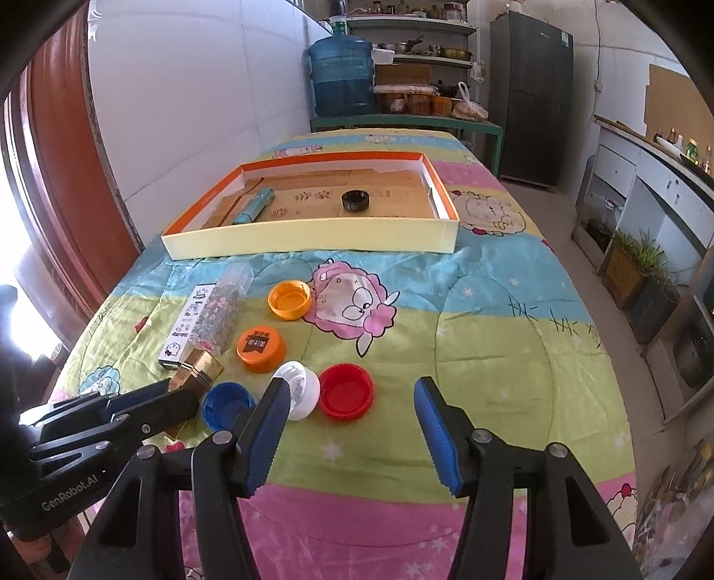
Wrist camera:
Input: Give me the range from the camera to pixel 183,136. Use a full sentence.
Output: Pixel 183,136 appears at a camera distance of 12.6 inches.
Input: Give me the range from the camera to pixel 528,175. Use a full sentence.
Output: Pixel 528,175 appears at a camera distance of 65.7 inches.
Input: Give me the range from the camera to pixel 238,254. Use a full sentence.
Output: Pixel 238,254 appears at a camera distance of 9.9 inches.
